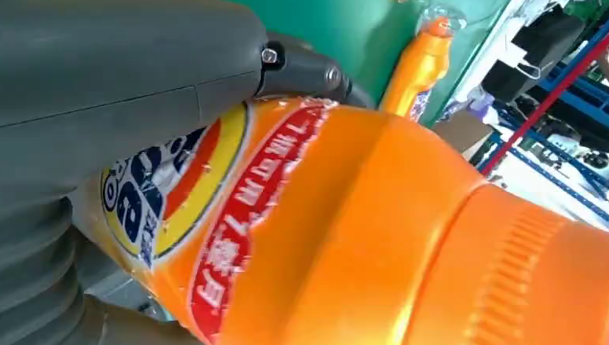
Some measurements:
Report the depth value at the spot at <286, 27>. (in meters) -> 0.323 meters
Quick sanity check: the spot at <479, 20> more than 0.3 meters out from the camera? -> Yes
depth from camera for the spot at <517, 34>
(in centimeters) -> 74.5 centimeters
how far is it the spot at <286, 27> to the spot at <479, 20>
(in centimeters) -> 45.1 centimeters
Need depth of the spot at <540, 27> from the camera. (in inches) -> 29.7 inches
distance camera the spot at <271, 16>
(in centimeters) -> 30.1 centimeters
